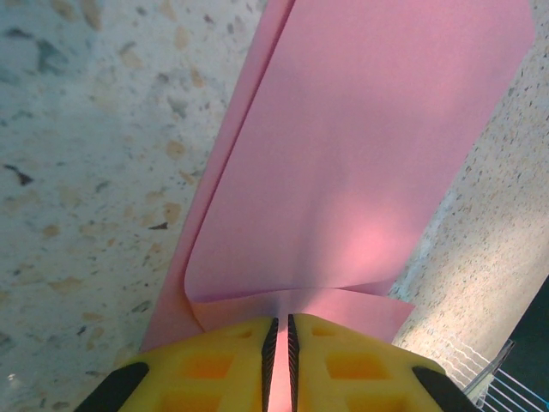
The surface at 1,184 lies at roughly 42 mm from the camera.
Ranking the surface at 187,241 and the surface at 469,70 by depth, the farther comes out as the surface at 469,70.
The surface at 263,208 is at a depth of 73 mm.
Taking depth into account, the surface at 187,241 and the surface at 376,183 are 57 mm apart.
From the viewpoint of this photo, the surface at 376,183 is 95 mm away.
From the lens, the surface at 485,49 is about 100 mm away.
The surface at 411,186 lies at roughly 109 mm from the camera.
